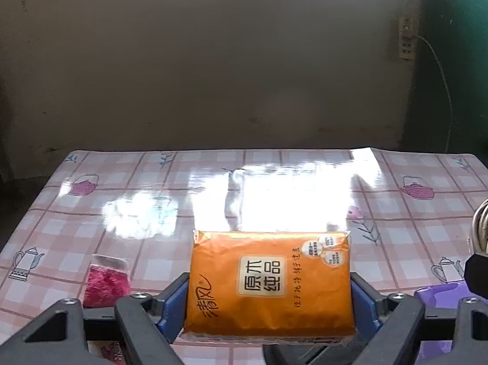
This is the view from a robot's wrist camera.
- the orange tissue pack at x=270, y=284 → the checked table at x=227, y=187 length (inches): 15.7
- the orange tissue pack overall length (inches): 2.6
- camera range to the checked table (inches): 20.3
